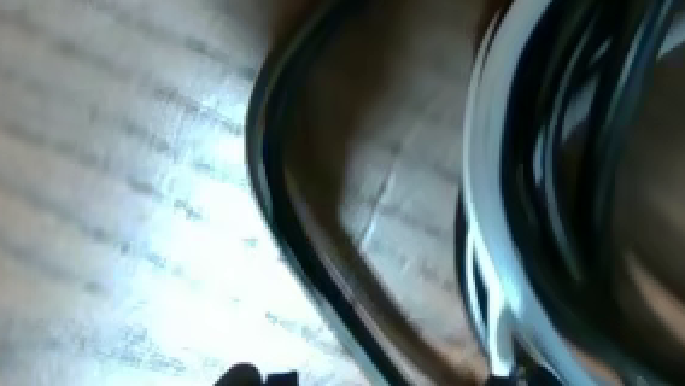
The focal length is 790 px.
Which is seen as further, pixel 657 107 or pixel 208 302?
pixel 208 302

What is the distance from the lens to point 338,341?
115 millimetres

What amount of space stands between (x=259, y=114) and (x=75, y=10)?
0.97 inches

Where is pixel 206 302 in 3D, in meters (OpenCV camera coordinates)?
(-0.019, 0.016, 0.116)

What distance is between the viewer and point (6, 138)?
10.4cm

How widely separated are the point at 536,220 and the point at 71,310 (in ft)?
0.23

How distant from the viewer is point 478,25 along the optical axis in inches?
3.52

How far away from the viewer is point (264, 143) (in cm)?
9.9

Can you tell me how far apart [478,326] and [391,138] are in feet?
0.10

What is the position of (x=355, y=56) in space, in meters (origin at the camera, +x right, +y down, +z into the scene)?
(0.002, -0.016, 0.093)

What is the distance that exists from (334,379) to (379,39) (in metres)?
0.06

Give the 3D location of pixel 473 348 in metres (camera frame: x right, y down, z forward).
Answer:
(0.020, 0.023, 0.117)

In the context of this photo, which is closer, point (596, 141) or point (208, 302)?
point (596, 141)

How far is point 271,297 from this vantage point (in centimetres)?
11.5

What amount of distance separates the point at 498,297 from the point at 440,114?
0.079 feet

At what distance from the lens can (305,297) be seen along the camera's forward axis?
0.11 m

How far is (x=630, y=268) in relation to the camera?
107 mm

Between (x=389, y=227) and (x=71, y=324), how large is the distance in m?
0.05

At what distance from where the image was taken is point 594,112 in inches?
3.31

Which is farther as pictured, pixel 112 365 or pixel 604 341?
pixel 112 365

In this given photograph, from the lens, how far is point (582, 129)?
88mm
